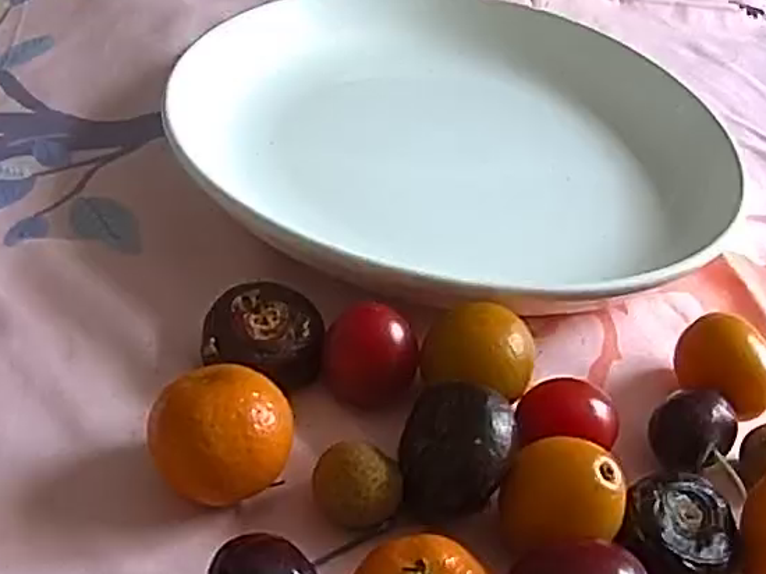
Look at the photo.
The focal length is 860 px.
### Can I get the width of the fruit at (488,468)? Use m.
0.033m

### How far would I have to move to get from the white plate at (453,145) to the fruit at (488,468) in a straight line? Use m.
0.198m

